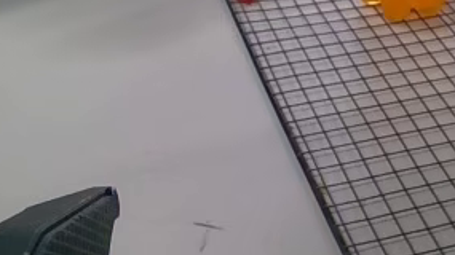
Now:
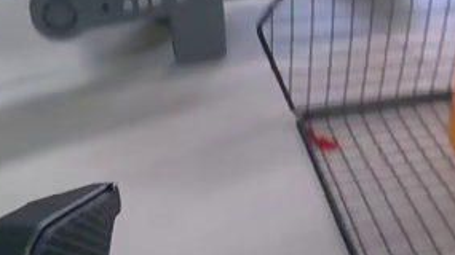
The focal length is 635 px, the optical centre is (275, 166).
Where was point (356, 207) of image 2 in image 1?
[273, 52]
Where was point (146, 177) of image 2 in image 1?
[74, 32]
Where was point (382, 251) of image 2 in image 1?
[295, 86]
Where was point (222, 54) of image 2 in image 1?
out of view
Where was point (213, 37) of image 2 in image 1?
out of view
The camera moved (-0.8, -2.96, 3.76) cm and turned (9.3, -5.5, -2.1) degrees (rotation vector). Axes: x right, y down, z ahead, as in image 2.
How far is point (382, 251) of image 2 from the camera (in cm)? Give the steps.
In image 1: (295, 86)
Lens distortion: small
With the camera's turn undone = (295, 86) rotated by (-9.3, 5.5, 2.1) degrees = (357, 191)
Disparity in y = 191 - 251 = -60 px
Pixels from centre = 191 - 166 = 25 px
Depth = (focal length * move down - pixels from centre * move ahead) / disparity = (635 * (-2.96) - 25 * 3.76) / (-60) = (-1879.6 - 94) / (-60) = -1973.6 / (-60) = 32.9 cm
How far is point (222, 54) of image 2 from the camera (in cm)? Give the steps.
In image 1: out of view, so can't triangulate
Estimated depth ≈ 50.2 cm
